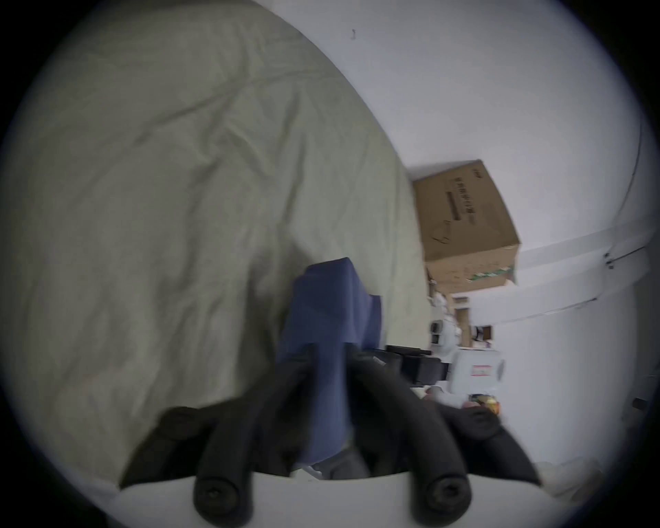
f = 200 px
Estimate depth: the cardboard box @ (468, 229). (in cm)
77.5
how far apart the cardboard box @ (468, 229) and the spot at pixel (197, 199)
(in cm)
100.7
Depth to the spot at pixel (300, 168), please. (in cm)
26.9
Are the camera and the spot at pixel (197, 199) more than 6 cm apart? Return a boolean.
True
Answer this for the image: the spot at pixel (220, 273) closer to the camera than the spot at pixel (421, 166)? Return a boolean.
True
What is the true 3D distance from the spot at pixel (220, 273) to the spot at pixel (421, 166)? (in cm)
124.8
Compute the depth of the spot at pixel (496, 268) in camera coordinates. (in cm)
81.1
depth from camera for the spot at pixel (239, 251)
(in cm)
16.6
